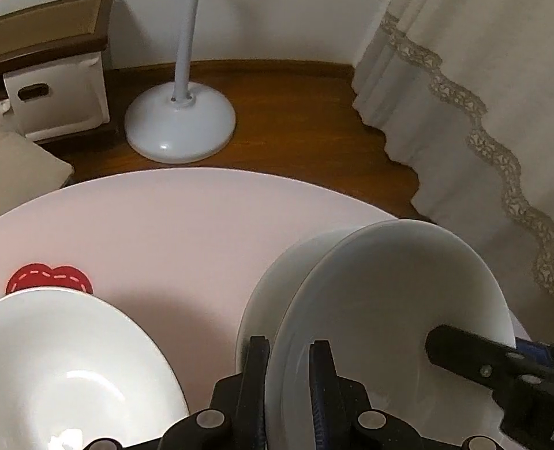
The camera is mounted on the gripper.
Depth comparison between the spot at column 158, row 145 and the spot at column 366, row 103: which is farther? the spot at column 366, row 103
The spot at column 116, row 152 or the wide bowl at pixel column 56, row 392, farther from camera? the spot at column 116, row 152
what's the real distance the spot at column 261, row 126 to the wide bowl at pixel column 56, row 392 about 127.2 cm
camera to the spot at column 61, row 119 distance pls about 95.2 cm
What's the z-distance of the spot at column 381, row 340 from the camera? about 15.8 cm
need distance the spot at column 158, row 145 to the spot at column 381, row 340 about 113.7 cm
